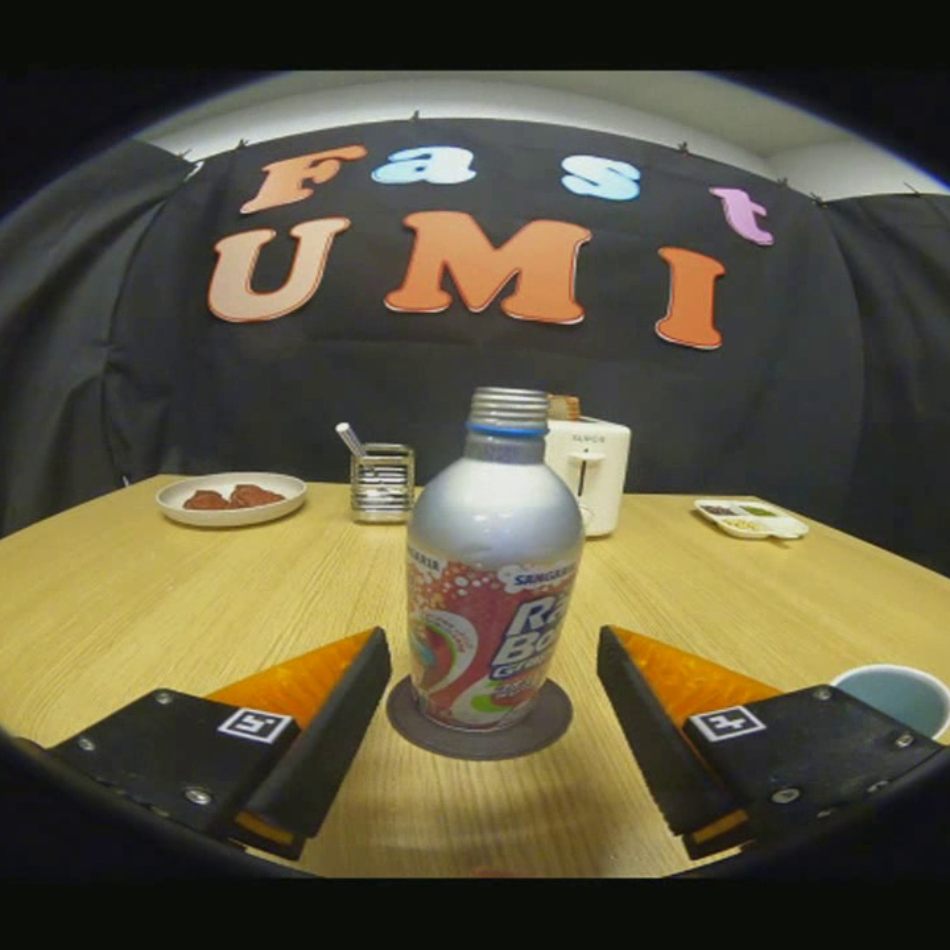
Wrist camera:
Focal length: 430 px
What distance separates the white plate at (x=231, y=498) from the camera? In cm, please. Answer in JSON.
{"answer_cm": 50.3}
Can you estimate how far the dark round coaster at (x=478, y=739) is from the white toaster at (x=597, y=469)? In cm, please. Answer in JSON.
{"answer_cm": 36.5}
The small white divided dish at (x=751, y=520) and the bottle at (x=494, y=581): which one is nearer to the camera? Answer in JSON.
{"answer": "bottle"}
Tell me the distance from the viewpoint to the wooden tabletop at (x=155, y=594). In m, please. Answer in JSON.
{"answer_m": 0.261}
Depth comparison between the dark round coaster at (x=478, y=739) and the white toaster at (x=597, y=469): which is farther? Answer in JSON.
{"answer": "white toaster"}
